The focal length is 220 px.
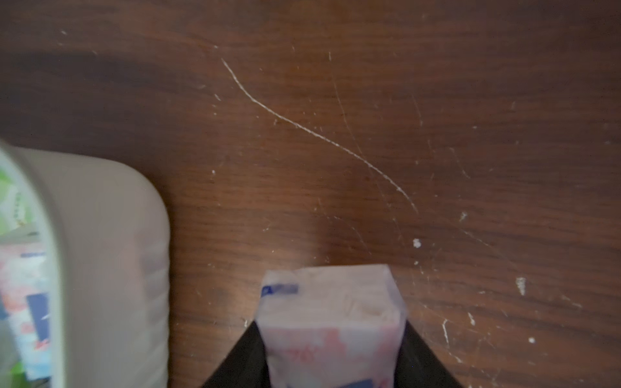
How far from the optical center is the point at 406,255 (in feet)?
0.41

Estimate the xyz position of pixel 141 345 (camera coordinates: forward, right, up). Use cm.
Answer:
(10.9, -9.0, -7.1)

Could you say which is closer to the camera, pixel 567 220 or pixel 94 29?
pixel 567 220

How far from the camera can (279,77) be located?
5.12 inches

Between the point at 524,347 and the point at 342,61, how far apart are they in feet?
0.59

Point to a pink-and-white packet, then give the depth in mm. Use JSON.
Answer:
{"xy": [331, 312], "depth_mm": 68}

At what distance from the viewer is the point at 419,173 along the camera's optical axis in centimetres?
12.1

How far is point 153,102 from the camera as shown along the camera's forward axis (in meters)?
0.14

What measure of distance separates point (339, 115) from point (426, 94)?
4.8 cm

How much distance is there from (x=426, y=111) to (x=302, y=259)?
0.11 meters

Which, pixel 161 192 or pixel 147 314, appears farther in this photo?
pixel 161 192

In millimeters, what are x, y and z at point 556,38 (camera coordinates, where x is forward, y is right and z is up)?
(107, 117, 72)

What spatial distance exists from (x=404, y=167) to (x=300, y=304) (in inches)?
3.49

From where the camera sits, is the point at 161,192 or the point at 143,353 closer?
the point at 143,353

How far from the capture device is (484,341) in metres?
0.12

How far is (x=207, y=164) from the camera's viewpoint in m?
0.14

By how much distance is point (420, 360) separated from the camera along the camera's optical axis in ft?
0.21

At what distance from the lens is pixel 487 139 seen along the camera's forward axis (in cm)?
11.5
